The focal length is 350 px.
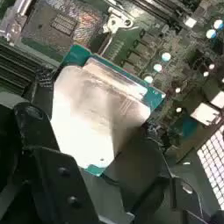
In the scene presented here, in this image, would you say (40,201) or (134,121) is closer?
(40,201)

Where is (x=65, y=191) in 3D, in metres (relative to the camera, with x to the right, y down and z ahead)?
(-0.011, 0.018, 0.077)

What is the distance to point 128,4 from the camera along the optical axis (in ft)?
0.980

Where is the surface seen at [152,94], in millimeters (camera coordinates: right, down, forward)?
(16, -7, 148)

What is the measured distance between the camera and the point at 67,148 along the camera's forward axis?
0.155 meters

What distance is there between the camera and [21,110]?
108mm

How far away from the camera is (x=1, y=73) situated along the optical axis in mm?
319

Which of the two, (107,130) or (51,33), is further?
(51,33)

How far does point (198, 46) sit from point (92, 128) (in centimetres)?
20.3

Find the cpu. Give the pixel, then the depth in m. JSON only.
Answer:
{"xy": [98, 114], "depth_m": 0.148}

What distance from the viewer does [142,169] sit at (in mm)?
136

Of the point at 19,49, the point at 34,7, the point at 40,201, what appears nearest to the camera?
the point at 40,201

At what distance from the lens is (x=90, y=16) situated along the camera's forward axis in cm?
29.6

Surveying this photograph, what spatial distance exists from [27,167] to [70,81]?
0.192 ft

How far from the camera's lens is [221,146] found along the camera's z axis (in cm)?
31.5

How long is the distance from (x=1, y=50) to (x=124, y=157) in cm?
20.0

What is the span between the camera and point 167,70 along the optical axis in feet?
1.097

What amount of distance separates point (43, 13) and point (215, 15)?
0.145m
